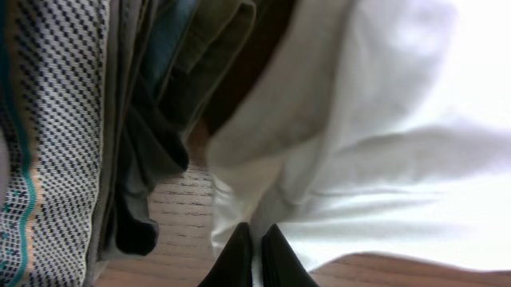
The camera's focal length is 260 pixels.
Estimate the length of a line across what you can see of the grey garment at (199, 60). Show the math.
Actual span ≈ 2.0 cm
Opposite edges: (180, 51), (224, 73)
Apparent span = √((224 − 180)² + (73 − 51)²) = 49 px
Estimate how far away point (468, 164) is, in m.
0.129
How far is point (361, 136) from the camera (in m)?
0.125
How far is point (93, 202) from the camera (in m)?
0.074
